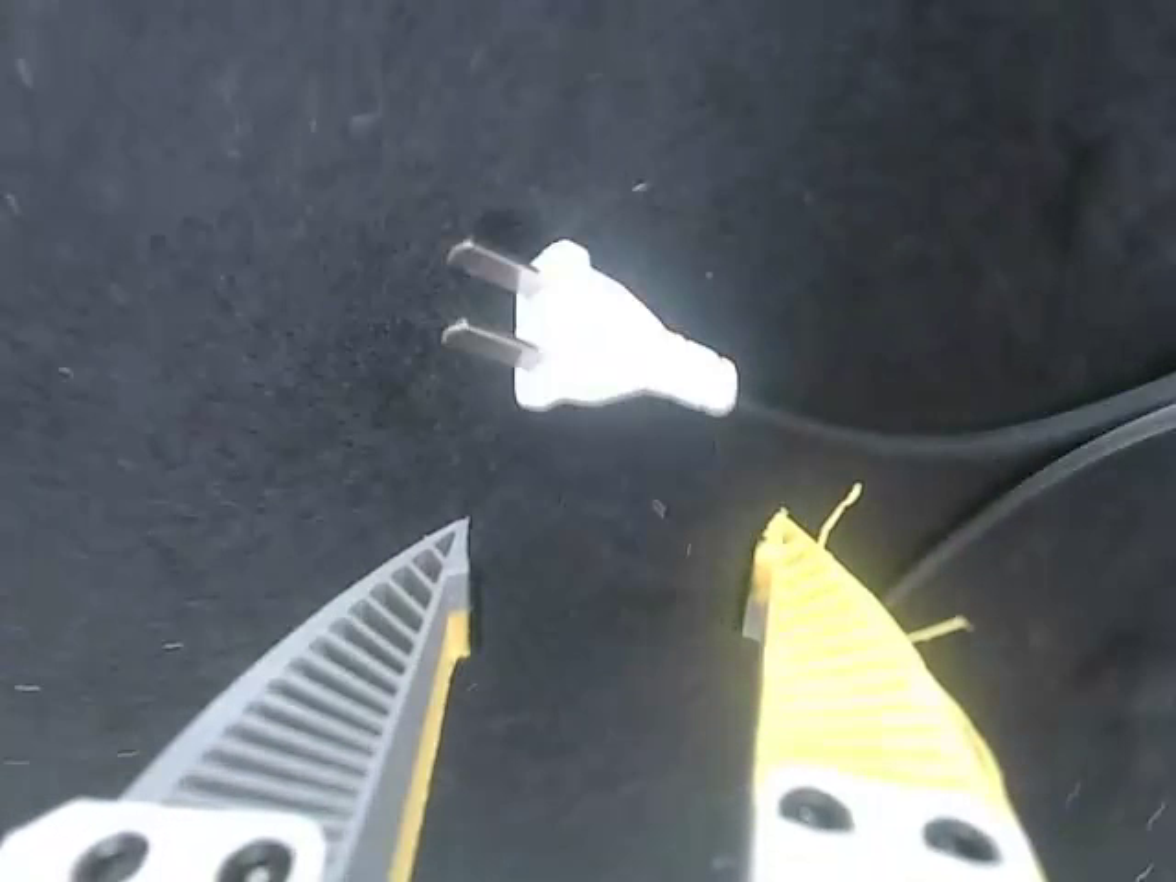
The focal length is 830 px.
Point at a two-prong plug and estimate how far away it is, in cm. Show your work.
Location: (598, 351)
Edges: (589, 404), (592, 264)
Size in pixels = √((592 − 589)² + (404 − 264)²) = 140 px
Actual size ≈ 2.3 cm
Distance = focal length × actual size / size in pixels = 830 × 2.3 / 140 = 13.6 cm
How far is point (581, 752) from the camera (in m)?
0.198
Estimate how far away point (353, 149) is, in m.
0.122
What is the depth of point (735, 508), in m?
0.160
